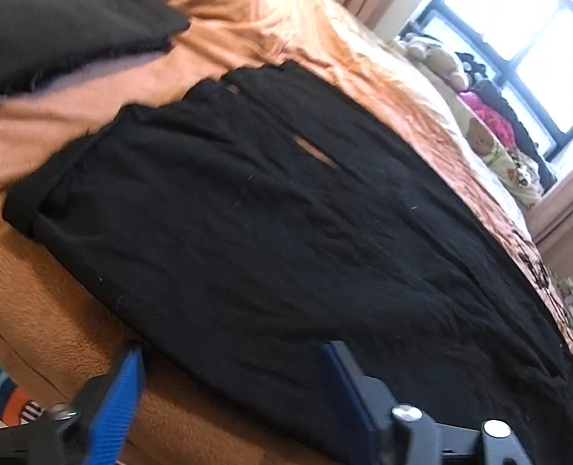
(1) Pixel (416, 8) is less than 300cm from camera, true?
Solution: yes
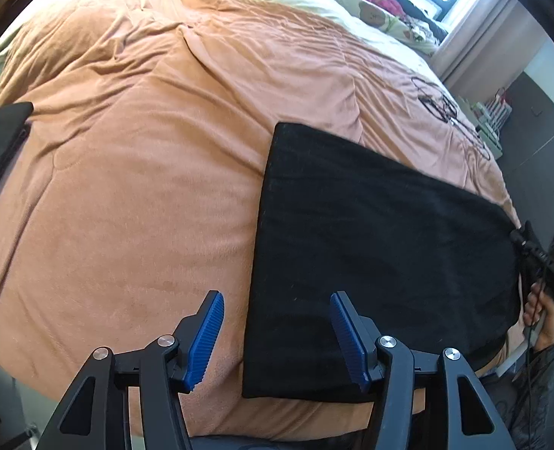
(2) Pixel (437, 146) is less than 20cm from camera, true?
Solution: no
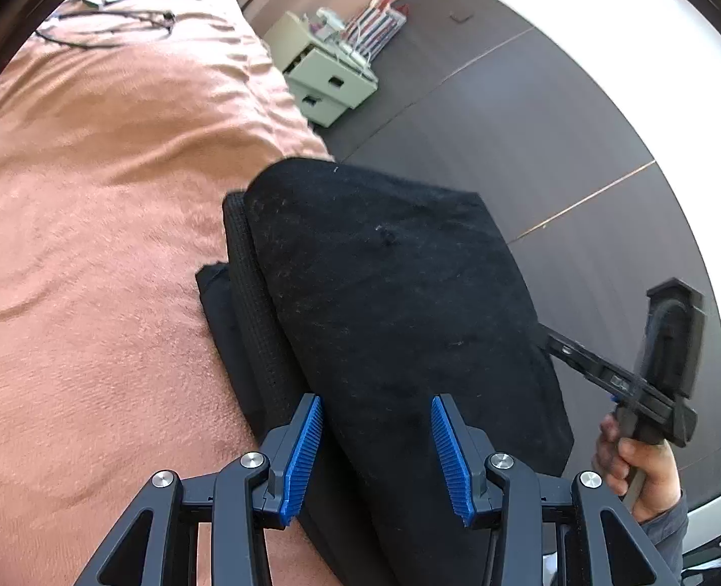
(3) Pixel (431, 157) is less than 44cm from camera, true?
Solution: no
